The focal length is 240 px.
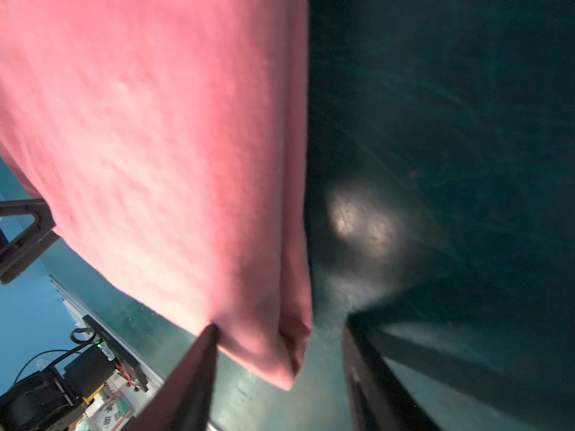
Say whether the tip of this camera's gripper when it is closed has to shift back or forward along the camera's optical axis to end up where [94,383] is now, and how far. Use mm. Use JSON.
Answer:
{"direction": "forward", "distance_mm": 285}

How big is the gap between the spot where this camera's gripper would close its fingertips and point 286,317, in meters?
0.010

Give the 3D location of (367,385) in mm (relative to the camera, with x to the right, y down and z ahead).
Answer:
(23, 47, 74)

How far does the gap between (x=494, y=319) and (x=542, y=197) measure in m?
0.033

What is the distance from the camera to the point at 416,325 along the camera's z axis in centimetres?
8.2

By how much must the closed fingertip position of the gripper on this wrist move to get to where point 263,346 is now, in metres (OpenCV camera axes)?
(-0.004, 0.002, 0.000)

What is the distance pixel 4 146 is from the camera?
169 millimetres

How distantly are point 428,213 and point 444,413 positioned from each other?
7.4 centimetres

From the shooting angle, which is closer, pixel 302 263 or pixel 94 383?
pixel 302 263

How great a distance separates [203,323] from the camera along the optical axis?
0.367 feet

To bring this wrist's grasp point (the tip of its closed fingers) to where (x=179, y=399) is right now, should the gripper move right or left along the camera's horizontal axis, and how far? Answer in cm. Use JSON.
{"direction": "left", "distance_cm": 2.2}

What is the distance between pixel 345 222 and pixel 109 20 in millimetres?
76

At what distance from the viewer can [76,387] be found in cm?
36.9

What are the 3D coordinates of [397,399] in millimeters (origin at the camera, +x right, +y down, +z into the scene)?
(27, 43, 64)

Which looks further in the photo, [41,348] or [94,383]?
[41,348]

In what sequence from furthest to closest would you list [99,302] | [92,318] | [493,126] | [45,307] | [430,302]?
1. [45,307]
2. [92,318]
3. [99,302]
4. [430,302]
5. [493,126]

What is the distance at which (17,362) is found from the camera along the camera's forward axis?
55.6 centimetres

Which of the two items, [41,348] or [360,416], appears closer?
[360,416]

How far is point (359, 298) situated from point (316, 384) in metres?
0.067

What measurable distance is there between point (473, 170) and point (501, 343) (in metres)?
0.047

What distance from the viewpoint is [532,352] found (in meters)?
0.067

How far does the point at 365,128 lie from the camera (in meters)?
0.063

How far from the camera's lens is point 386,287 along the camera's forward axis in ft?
0.266

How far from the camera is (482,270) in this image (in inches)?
2.53

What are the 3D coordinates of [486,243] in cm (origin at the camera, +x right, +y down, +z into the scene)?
(4.8, 0.6, 6.1)

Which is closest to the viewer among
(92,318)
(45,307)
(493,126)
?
(493,126)

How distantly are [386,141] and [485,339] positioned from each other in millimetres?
59
